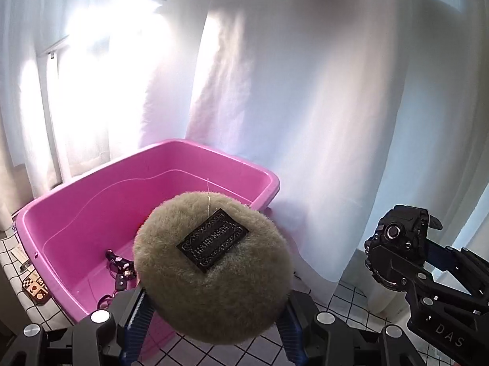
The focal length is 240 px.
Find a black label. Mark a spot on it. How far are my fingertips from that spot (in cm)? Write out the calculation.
Where the fingertips would meet: pixel (213, 272), depth ≈ 13.1 cm
Black label: pixel (213, 239), depth ≈ 9.2 cm
Ahead = object depth - fingertip depth = 9.2 - 13.1 = -3.9 cm
Right of the fingertips ≈ 0.0 cm
Down from the fingertips ≈ -2.3 cm
Distance = sqrt(ahead^2 + right^2 + down^2) = sqrt((-3.9)^2 + 0.0^2 + (-2.3)^2) = 4.5 cm
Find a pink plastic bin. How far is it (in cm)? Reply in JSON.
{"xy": [75, 229], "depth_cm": 34.7}
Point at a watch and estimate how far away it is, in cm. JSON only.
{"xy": [396, 249], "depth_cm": 13.7}
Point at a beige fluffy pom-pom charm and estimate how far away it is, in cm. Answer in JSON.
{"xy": [213, 289], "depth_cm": 8.4}
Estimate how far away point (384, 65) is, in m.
0.201
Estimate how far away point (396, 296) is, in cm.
33.1
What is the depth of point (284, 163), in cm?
41.8
